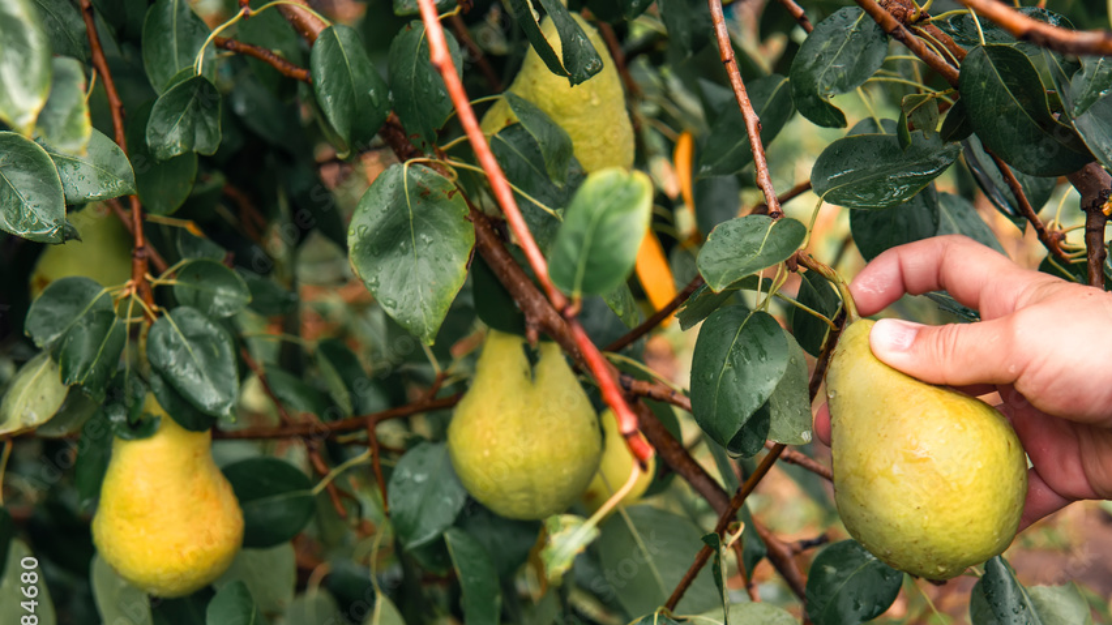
The ripe pear at pixel 920,466 lies at roughly sixteen inches from the camera.
